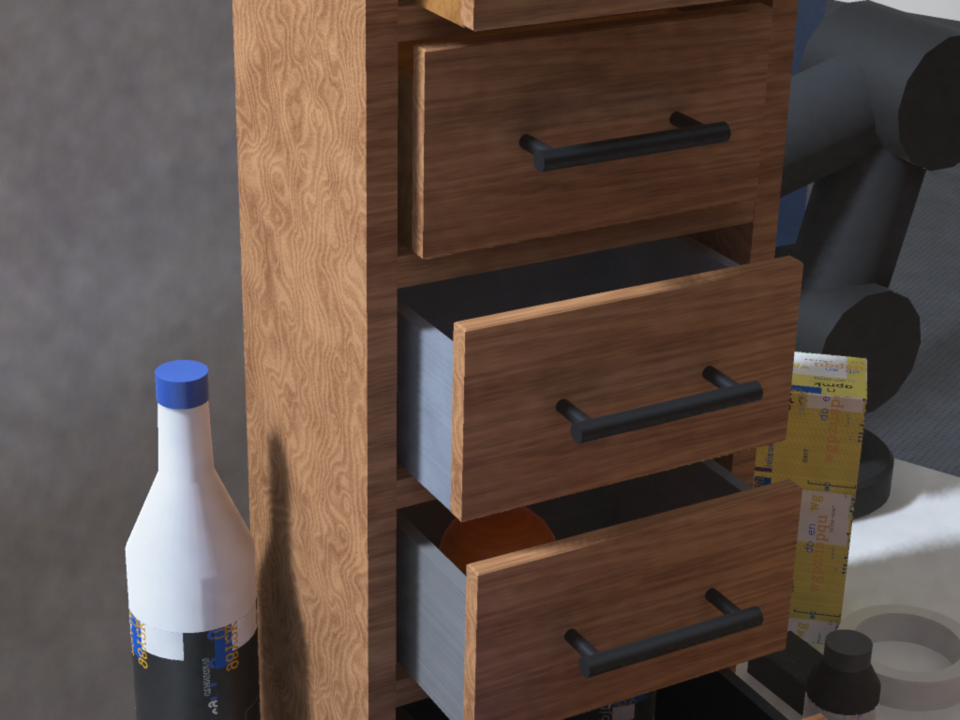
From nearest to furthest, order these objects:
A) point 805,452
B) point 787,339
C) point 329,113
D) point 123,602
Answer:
point 329,113
point 787,339
point 805,452
point 123,602

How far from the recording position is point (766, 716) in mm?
1109

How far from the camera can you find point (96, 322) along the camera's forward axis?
1482 millimetres

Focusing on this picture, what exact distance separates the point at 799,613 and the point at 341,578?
440mm

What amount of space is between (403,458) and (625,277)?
8.55 inches

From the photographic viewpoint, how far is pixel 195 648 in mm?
1099

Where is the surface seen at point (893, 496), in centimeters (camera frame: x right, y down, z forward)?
(34.8, 11.5, 157.8)

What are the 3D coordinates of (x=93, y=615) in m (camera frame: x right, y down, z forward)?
(-0.324, 0.214, 1.570)

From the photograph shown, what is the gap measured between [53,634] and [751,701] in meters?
0.658

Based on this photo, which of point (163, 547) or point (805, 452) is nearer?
point (163, 547)

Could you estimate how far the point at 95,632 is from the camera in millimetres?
1578

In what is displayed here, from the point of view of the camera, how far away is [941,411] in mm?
3127

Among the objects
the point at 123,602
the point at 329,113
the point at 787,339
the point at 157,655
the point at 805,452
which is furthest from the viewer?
the point at 123,602

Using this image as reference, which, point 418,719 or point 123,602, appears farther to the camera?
point 123,602

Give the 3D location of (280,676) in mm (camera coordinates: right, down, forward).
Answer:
(-125, 199, 1181)

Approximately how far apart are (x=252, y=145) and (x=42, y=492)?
0.529m

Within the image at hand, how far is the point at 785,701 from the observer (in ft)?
4.267

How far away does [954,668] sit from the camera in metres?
1.302

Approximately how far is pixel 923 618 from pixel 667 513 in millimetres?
420

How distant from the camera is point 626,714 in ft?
3.696

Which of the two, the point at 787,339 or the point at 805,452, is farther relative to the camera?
the point at 805,452

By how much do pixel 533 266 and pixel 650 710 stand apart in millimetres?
279

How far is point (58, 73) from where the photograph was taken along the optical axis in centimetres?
138.1
